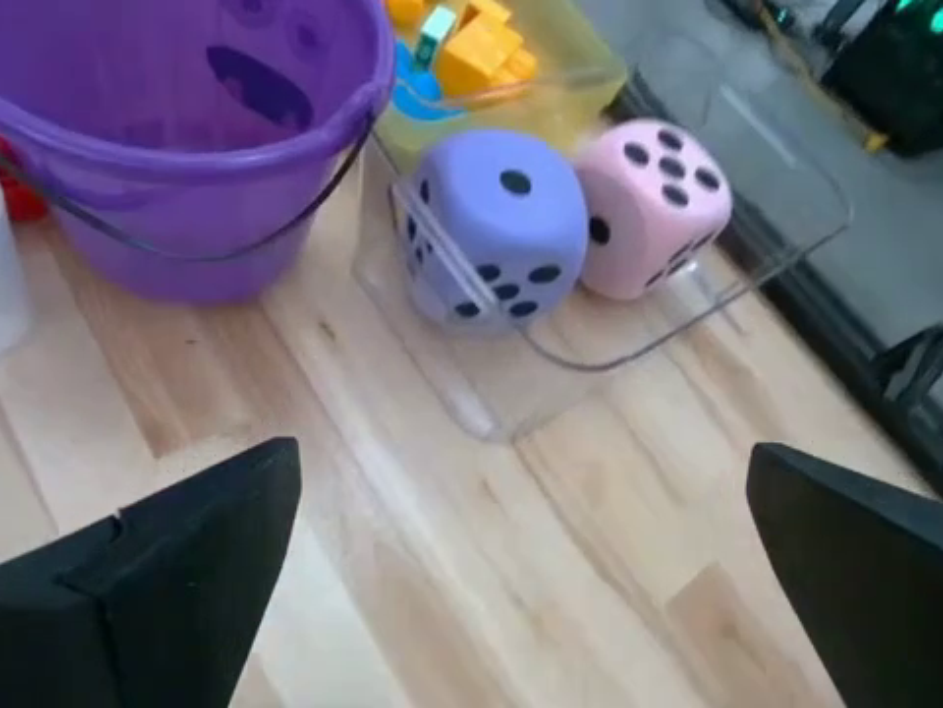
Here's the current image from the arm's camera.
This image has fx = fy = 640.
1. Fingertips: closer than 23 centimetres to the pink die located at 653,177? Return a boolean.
False
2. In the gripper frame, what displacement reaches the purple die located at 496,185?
0.3 centimetres right, 2.4 centimetres up, 22.7 centimetres forward
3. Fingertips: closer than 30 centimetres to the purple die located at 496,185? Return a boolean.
True
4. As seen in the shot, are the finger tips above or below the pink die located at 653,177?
Below
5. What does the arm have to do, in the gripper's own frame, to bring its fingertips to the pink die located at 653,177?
9.2 centimetres right, 2.4 centimetres up, 27.3 centimetres forward
